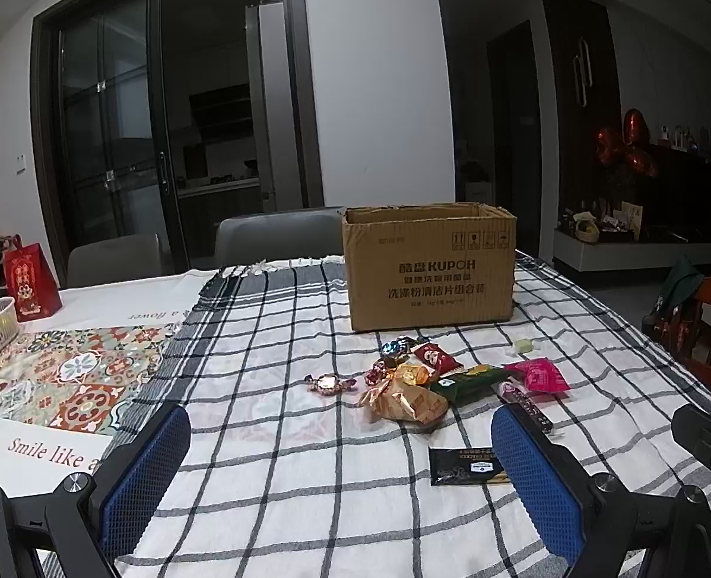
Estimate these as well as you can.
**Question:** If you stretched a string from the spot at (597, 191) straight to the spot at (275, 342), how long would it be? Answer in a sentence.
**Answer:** The estimated distance from the spot at (275, 342) to the spot at (597, 191) is 2.79 metres.

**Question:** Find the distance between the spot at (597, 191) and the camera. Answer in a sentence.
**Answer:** Relative to the camera, the spot at (597, 191) sits at a depth of 2.28 metres.

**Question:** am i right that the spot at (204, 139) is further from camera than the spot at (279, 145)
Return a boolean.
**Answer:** true

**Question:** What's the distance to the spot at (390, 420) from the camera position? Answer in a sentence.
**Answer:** The camera sees the spot at (390, 420) at a depth of 0.34 metres.

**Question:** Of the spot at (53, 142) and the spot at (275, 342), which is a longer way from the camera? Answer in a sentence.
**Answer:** Comparing the spot at (275, 342) and the spot at (53, 142), the more distant object is the spot at (53, 142).

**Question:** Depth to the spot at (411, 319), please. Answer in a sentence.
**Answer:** Seen from the camera, the spot at (411, 319) lies at a depth of 0.49 metres.

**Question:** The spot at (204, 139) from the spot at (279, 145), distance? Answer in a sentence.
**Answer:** A string stretched from the spot at (204, 139) to the spot at (279, 145) would measure 2.44 metres.

